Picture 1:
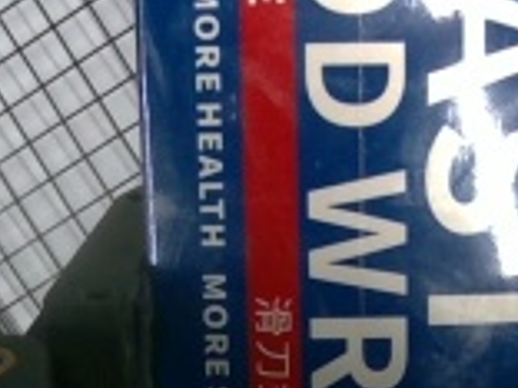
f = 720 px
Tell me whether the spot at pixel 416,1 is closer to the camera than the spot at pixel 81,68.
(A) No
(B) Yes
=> (B) Yes
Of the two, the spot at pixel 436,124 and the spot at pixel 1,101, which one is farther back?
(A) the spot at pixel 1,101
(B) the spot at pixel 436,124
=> (A) the spot at pixel 1,101
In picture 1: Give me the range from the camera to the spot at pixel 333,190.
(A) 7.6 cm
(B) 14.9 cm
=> (A) 7.6 cm
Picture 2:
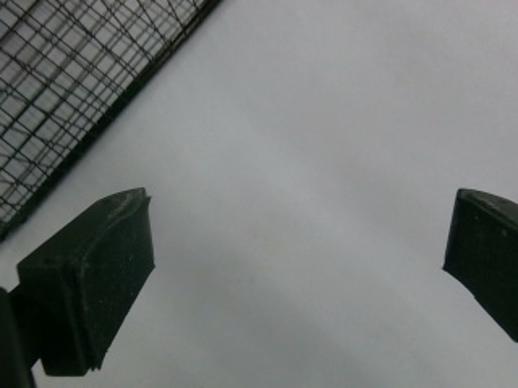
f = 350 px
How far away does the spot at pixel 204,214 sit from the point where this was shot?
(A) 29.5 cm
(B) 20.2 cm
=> (B) 20.2 cm
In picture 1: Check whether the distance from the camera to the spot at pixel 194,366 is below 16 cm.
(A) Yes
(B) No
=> (A) Yes
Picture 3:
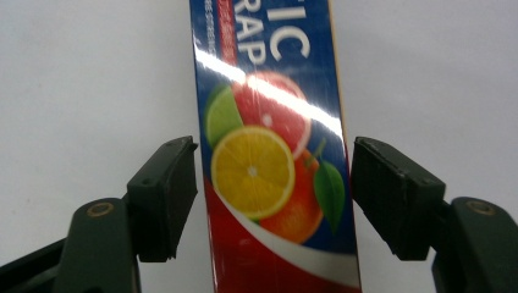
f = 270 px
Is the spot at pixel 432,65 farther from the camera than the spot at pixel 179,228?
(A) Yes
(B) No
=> (A) Yes
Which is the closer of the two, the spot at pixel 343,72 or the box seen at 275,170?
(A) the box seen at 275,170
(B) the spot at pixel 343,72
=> (A) the box seen at 275,170
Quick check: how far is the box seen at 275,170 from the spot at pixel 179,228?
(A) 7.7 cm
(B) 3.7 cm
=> (B) 3.7 cm
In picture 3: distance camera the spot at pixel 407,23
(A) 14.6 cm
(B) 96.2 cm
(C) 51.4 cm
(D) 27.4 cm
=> (A) 14.6 cm
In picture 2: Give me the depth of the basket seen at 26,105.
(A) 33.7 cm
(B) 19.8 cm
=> (B) 19.8 cm
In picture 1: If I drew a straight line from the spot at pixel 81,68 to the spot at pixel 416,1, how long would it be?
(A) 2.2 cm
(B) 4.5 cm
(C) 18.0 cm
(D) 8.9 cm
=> (C) 18.0 cm
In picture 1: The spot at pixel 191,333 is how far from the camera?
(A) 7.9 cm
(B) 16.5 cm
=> (A) 7.9 cm
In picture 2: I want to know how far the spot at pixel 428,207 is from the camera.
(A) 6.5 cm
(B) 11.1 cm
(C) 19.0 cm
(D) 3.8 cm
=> (C) 19.0 cm
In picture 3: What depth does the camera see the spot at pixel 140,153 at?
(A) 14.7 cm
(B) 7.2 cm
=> (A) 14.7 cm
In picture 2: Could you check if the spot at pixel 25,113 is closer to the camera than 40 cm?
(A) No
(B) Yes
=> (B) Yes
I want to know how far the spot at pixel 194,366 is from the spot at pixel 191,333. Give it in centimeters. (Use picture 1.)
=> 0.4 cm.
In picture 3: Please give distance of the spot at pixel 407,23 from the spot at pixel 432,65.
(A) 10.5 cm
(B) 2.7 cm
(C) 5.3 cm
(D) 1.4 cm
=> (B) 2.7 cm
